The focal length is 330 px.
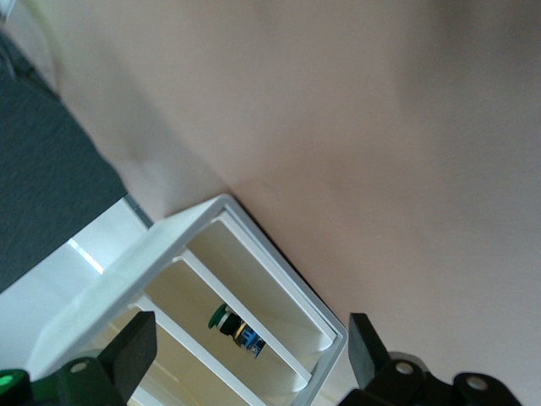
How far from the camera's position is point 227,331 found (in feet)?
1.417

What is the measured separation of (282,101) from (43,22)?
15.23 inches

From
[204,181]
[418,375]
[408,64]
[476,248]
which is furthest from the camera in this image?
[204,181]

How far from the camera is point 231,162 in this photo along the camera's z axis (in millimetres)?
360

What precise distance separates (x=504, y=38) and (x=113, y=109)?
1.563ft

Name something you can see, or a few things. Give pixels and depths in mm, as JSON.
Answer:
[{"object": "green button", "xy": [234, 325], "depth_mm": 431}]

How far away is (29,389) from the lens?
0.099 meters

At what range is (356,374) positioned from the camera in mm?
137

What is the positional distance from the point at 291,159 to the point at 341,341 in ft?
1.002

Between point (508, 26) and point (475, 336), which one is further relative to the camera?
point (475, 336)

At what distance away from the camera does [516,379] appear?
0.975 feet

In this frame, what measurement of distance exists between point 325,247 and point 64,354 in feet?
0.898

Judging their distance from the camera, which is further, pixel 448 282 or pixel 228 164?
pixel 228 164

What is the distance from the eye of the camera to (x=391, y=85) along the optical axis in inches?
7.21

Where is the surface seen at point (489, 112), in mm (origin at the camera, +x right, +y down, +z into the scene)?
(107, -46, 161)

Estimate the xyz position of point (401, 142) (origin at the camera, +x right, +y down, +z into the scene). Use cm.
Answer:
(8.1, -4.0, 20.4)

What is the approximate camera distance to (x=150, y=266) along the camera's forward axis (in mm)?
346

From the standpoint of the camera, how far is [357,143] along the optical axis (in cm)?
22.8
